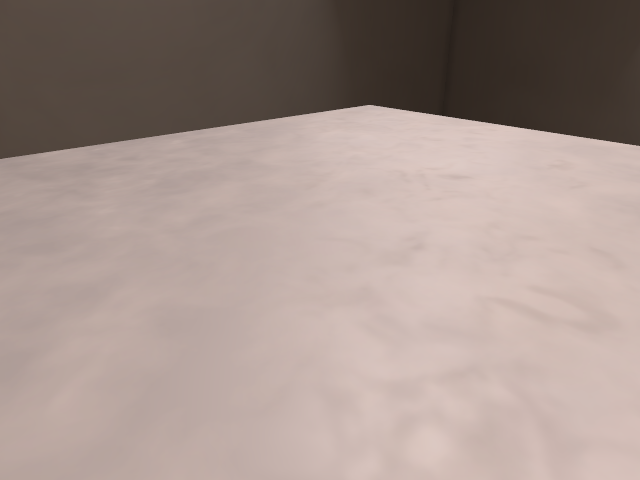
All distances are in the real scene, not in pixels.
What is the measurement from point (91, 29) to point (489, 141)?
1.186 metres

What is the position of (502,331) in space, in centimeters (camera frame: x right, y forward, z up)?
(6.6, 14.0, -3.3)

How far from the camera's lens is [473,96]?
1870mm

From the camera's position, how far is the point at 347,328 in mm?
144

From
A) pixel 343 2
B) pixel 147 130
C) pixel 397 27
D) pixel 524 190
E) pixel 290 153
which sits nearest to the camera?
pixel 524 190

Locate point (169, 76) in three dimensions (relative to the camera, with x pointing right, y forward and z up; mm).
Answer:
(-483, 1254, 525)

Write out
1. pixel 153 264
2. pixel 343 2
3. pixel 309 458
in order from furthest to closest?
pixel 343 2 → pixel 153 264 → pixel 309 458

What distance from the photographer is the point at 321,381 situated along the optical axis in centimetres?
12.2

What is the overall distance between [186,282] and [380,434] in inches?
4.31

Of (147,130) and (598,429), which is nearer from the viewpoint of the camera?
(598,429)

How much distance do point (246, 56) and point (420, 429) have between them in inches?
57.83

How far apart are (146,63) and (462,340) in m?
1.349

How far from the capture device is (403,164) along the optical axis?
32.9 cm

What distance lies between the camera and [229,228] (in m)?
0.226

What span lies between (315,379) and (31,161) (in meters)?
0.397

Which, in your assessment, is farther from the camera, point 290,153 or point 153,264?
point 290,153

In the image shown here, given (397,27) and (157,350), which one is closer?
(157,350)

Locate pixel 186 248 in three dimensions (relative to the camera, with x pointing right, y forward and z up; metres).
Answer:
(-0.070, 0.206, -0.004)

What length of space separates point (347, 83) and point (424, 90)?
1.584 feet

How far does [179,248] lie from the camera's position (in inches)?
8.11

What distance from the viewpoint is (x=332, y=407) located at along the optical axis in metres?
0.114

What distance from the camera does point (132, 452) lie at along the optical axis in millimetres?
103

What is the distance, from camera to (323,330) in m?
0.144
